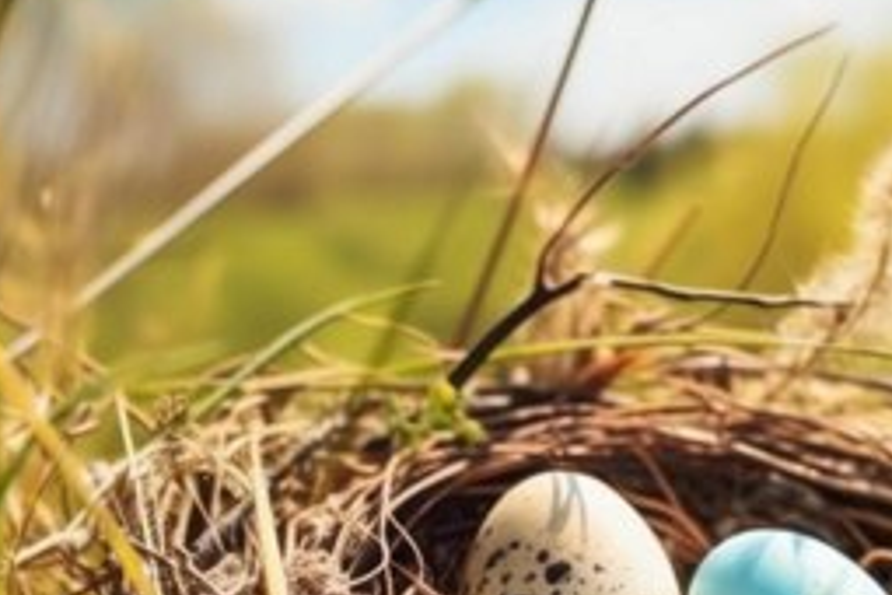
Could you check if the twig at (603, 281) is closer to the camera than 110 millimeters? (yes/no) no
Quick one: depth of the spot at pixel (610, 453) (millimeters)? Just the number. 303
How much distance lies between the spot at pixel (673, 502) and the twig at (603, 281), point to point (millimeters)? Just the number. 52
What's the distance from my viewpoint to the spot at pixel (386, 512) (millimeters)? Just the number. 280
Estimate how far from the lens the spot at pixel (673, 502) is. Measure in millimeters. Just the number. 305
